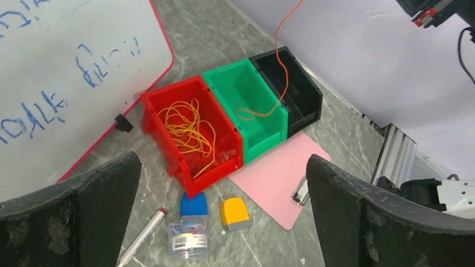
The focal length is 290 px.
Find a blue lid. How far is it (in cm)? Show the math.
Location: (193, 205)
Edges: (180, 204), (207, 204)
Size in pixels = 207 − 180 = 27 px
Real size ≈ 4.4 cm
Distance from the camera = focal length × real size ÷ size in pixels = 290 × 4.4 ÷ 27 = 47.3 cm
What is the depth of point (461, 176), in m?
0.80
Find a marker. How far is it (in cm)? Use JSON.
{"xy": [156, 219], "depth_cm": 45.1}
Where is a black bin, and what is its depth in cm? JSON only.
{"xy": [302, 101], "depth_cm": 67.6}
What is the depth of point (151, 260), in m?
0.43
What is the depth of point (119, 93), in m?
0.47
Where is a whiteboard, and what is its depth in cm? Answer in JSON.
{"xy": [61, 48], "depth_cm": 37.6}
